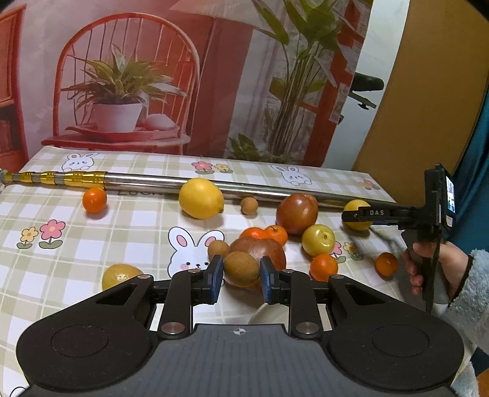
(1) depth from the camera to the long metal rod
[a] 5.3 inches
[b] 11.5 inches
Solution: b
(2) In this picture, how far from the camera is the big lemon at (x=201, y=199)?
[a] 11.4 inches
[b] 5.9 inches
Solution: a
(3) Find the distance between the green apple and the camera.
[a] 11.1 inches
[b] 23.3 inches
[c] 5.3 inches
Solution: a
